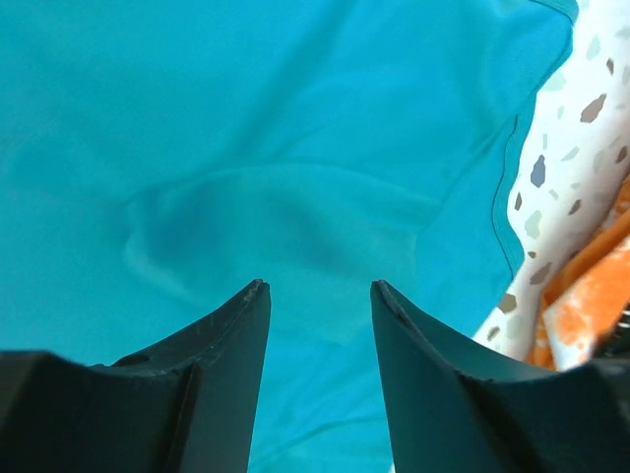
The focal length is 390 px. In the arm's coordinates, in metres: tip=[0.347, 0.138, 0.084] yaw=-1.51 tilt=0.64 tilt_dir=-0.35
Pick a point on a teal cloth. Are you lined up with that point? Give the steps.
Teal cloth: pixel (198, 148)
Where the gripper would land if lowered straight down: (285, 241)
Gap right in the picture ~ -0.040 m
Gap up in the picture ~ 0.051 m
Picture right, in the arm's axes = (cos(yaw), sin(yaw)) = (cos(-1.51), sin(-1.51)) = (0.061, -0.998)
Picture up, in the arm's axes = (-sin(yaw), cos(yaw)) = (0.998, 0.061)
Move = gap right * picture right + gap up * picture up = -0.040 * (0.061, -0.998) + 0.051 * (0.998, 0.061) = (0.048, 0.043) m
Goal = tip + move = (0.347, 0.138) + (0.048, 0.043) = (0.395, 0.181) m
Distance to move = sqrt(0.048**2 + 0.043**2) = 0.064 m
Lined up (within 0.02 m)? 0.064 >= 0.02, so no
